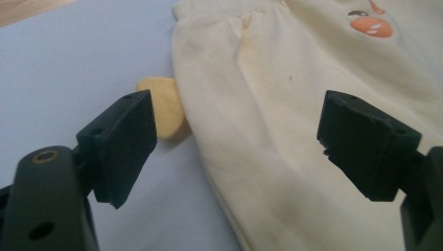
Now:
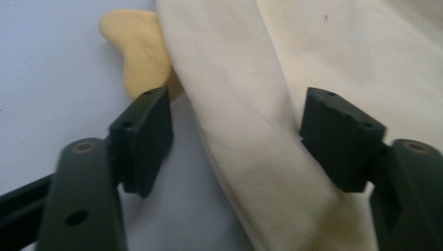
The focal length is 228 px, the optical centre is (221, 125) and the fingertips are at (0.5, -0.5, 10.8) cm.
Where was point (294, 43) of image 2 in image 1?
[268, 96]
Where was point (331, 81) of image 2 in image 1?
[299, 121]
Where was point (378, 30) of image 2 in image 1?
[335, 83]
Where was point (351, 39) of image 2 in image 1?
[313, 90]
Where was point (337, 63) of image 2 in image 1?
[302, 109]
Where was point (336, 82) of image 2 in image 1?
[303, 121]
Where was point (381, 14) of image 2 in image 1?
[337, 71]
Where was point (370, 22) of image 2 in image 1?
[328, 77]
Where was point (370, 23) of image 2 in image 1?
[328, 78]
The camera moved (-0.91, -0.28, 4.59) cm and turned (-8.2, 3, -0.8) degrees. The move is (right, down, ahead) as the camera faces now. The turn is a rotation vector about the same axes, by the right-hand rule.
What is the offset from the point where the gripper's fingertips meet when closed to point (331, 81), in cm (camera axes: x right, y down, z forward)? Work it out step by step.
In image 1: (299, 121)
Lens distortion: small
Corrected for the turn = (299, 121) rotated by (8.2, -3, 0.8) degrees = (287, 89)
Shift in x = 287 − 331 = -44 px
Pixels from centre = 287 − 221 = 66 px
Depth = (focal length × move right − pixels from centre × move ahead) ÷ shift = (228 × (-0.91) − 66 × 4.59) ÷ (-44) = (-207.48 − 302.94) ÷ (-44) = -510.42 ÷ (-44) = 11.6 cm
Right of the camera = (x − centre x) × depth ÷ focal length = (331 − 221) × 11.6 ÷ 228 = 5.6 cm
Down from the camera = (y − centre y) × depth ÷ focal length = (81 − 125) × 11.6 ÷ 228 = -2.2 cm
From the fingertips = (right, down, depth) − fingertips = (5.6, -2.2, 11.6) − (0.5, -0.5, 10.8) = (5.1, -1.7, 0.8) cm
Would closing now pinch that exact spot? no
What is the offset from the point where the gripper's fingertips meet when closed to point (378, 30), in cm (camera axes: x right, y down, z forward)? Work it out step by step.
In image 1: (335, 83)
Lens distortion: small
Corrected for the turn = (335, 83) rotated by (8.2, -3, 0.8) degrees = (325, 51)
Shift in x = 325 − 378 = -53 px
Pixels from centre = 325 − 221 = 104 px
Depth = (focal length × move right − pixels from centre × move ahead) ÷ shift = (228 × (-0.91) − 104 × 4.59) ÷ (-53) = (-207.48 − 477.36) ÷ (-53) = -684.84 ÷ (-53) = 12.9 cm
Right of the camera = (x − centre x) × depth ÷ focal length = (378 − 221) × 12.9 ÷ 228 = 8.9 cm
Down from the camera = (y − centre y) × depth ÷ focal length = (30 − 125) × 12.9 ÷ 228 = -5.4 cm
From the fingertips = (right, down, depth) − fingertips = (8.9, -5.4, 12.9) − (0.5, -0.5, 10.8) = (8.4, -4.9, 2.1) cm
Would closing now pinch that exact spot? no
